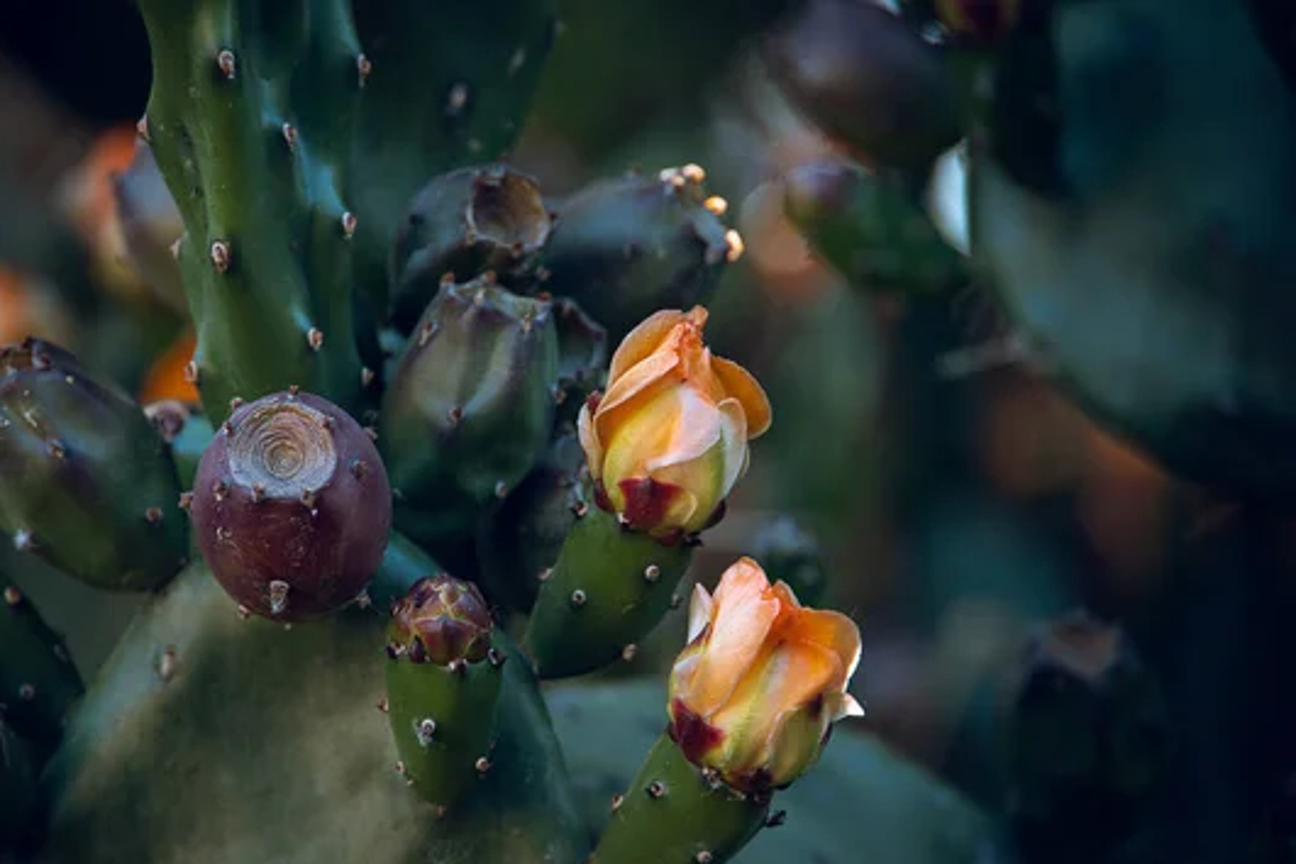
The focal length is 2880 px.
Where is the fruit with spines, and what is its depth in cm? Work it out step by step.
Pixel: (469, 406)
Endpoints: (423, 540), (506, 291)
Size in the image = √((506 − 423)² + (540 − 291)²) = 262 px
True size ≈ 5.8 cm
Distance from the camera = focal length × true size / size in the image = 2880 × 5.8 / 262 = 63.8 cm
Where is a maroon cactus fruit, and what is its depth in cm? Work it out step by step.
Pixel: (291, 506)
Endpoints: (284, 394), (298, 618)
Size in the image = √((298 − 284)² + (618 − 394)²) = 224 px
True size ≈ 4.6 cm
Distance from the camera = focal length × true size / size in the image = 2880 × 4.6 / 224 = 59.1 cm
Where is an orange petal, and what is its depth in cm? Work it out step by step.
Pixel: (650, 338)
Endpoints: (606, 384), (701, 308)
Size in the image = √((701 − 606)² + (384 − 308)²) = 122 px
True size ≈ 2.5 cm
Distance from the camera = focal length × true size / size in the image = 2880 × 2.5 / 122 = 59.0 cm
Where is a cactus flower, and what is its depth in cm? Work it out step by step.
Pixel: (669, 428)
Endpoints: (655, 535), (694, 308)
Size in the image = √((694 − 655)² + (535 − 308)²) = 230 px
True size ≈ 4.7 cm
Distance from the camera = focal length × true size / size in the image = 2880 × 4.7 / 230 = 58.9 cm
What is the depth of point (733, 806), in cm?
58.5
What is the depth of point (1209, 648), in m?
0.947
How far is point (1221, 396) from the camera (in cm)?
83.3
